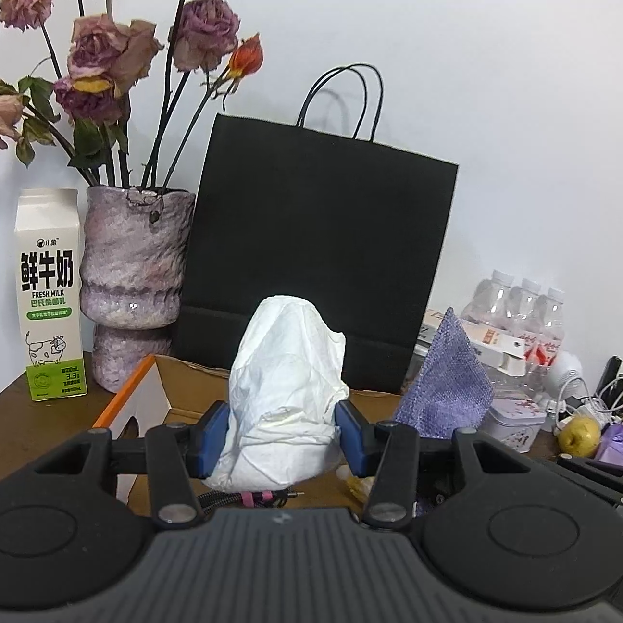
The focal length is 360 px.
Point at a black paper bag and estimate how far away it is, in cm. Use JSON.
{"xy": [318, 250], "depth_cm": 34.5}
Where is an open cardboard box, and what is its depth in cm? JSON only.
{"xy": [170, 384], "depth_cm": 37.2}
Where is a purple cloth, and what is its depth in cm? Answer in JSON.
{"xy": [443, 384], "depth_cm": 18.2}
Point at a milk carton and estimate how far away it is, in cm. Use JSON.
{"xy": [49, 298], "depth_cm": 31.4}
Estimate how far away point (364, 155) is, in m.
0.32
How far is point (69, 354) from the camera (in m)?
0.35
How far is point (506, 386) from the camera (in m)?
0.46
